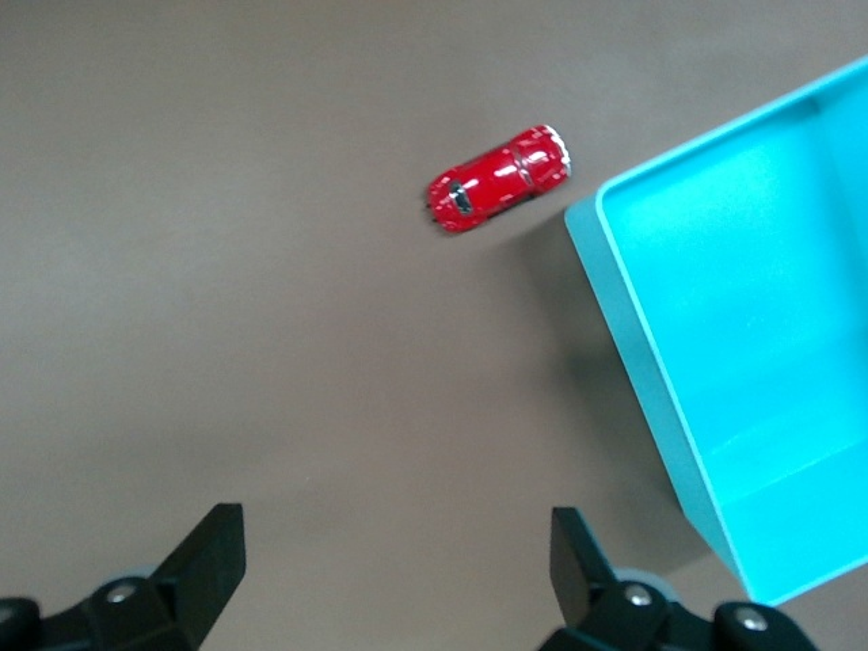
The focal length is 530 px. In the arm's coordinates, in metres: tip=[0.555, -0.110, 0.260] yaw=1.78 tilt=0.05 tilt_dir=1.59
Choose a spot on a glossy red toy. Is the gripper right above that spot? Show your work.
Glossy red toy: pixel (529, 166)
Going straight down, the gripper lands at: (403, 360)
Offset right in the image ≈ 0.097 m
Offset up in the image ≈ 0.148 m
Image right, in the arm's axes = (cos(yaw), sin(yaw)) = (cos(1.78), sin(1.78)) = (-0.208, 0.978)
Image up, in the arm's axes = (-sin(yaw), cos(yaw)) = (-0.978, -0.208)
Move = offset right × image right + offset up × image up = 0.097 × (-0.208, 0.978) + 0.148 × (-0.978, -0.208) = (-0.165, 0.064) m
Goal = tip + move = (0.555, -0.110) + (-0.165, 0.064) = (0.390, -0.046) m
Distance to move = √((-0.165)² + 0.064²) = 0.177 m
Lined up (within 0.02 m)? 0.177 ≥ 0.02, so no
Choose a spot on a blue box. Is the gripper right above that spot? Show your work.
Blue box: pixel (724, 250)
Going straight down, the gripper lands at: (403, 360)
Offset right in the image ≈ 0.266 m
Offset up in the image ≈ 0.086 m
Image right, in the arm's axes = (cos(yaw), sin(yaw)) = (cos(1.78), sin(1.78)) = (-0.208, 0.978)
Image up, in the arm's axes = (-sin(yaw), cos(yaw)) = (-0.978, -0.208)
Move = offset right × image right + offset up × image up = 0.266 × (-0.208, 0.978) + 0.086 × (-0.978, -0.208) = (-0.139, 0.242) m
Goal = tip + move = (0.555, -0.110) + (-0.139, 0.242) = (0.416, 0.132) m
Distance to move = √((-0.139)² + 0.242²) = 0.279 m
Lined up (within 0.02 m)? 0.279 ≥ 0.02, so no
